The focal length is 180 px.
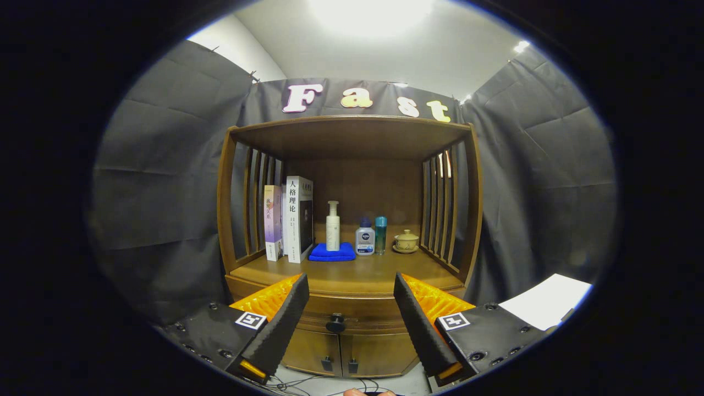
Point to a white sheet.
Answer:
[547,308]

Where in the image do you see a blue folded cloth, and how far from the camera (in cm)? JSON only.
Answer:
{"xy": [325, 255], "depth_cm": 48.1}

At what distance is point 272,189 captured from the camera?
0.440 metres

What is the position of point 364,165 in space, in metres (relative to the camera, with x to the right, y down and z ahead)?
(0.029, -0.169, 0.648)

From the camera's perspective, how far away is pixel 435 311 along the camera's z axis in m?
0.082

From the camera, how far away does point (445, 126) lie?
0.312m

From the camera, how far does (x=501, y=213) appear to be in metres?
0.746

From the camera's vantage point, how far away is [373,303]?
286mm

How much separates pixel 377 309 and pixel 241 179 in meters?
0.956

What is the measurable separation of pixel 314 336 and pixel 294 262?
0.236 m

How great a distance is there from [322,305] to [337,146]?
46.0cm

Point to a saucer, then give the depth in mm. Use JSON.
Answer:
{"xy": [406, 252], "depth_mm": 540}

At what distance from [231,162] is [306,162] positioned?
33.6cm

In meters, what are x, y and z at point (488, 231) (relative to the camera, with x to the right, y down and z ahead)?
(0.731, 0.168, 0.792)

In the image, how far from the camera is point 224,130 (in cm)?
82.3

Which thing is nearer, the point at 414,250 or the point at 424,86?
the point at 414,250

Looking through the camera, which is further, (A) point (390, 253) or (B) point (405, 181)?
(B) point (405, 181)

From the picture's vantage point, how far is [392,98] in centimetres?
114.7

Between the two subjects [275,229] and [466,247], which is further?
[275,229]

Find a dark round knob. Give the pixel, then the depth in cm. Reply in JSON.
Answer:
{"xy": [336, 322], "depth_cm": 25.9}

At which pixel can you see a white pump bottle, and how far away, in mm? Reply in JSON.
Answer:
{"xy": [333, 226], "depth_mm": 542}

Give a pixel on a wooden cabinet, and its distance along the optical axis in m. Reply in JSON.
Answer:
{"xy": [352, 275], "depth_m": 0.389}

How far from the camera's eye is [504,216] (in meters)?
0.723
